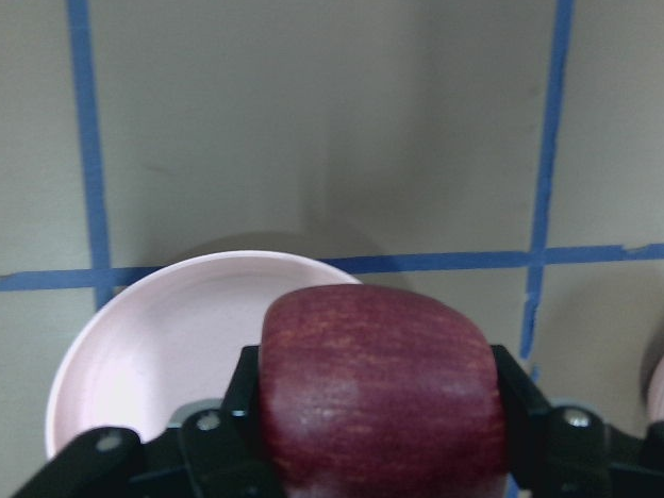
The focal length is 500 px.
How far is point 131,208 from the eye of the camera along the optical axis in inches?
10.08

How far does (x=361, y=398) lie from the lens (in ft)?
0.394

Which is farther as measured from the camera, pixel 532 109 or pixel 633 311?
pixel 633 311

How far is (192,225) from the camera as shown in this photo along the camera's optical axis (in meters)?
0.261

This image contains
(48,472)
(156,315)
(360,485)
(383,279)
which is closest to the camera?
(48,472)

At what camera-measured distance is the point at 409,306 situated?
0.459ft

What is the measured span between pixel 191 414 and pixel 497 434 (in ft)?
0.246

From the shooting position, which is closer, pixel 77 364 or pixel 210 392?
pixel 77 364

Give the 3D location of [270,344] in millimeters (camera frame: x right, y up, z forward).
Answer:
(-17, -26, 135)

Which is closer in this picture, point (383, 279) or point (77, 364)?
point (77, 364)

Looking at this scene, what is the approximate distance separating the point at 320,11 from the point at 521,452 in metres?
0.214

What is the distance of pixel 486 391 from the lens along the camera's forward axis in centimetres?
12.7

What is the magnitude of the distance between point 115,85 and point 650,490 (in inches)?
10.05

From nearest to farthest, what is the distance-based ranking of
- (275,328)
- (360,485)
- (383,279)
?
(360,485) < (275,328) < (383,279)

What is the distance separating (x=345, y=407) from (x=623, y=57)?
0.257 meters

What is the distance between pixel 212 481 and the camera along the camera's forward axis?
8.2 centimetres

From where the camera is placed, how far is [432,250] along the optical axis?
0.920 ft

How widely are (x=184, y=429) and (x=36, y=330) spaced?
0.672ft

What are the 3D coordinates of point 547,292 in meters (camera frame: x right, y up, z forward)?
(0.128, -0.026, 0.295)

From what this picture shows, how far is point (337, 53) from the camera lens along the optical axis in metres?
0.250

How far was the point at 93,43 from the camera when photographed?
0.776ft

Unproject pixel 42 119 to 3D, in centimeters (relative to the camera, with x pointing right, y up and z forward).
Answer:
(-14.0, 6.3, 24.2)

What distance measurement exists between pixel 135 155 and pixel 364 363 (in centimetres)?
18.2
